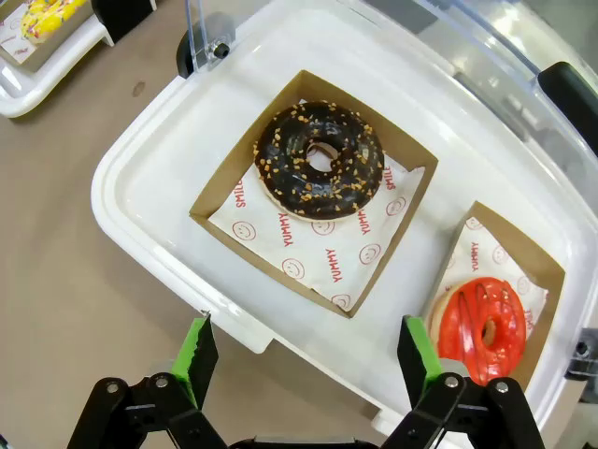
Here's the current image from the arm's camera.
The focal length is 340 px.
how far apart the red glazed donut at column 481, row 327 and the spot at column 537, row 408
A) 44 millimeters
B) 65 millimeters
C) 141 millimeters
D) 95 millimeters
C) 141 millimeters
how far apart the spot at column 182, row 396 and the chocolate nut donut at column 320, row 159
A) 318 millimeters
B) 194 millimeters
B) 194 millimeters
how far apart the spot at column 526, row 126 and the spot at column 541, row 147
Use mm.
29 millimeters
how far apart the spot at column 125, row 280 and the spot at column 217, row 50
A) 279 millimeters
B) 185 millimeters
B) 185 millimeters
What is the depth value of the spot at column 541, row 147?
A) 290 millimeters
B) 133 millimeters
A) 290 millimeters
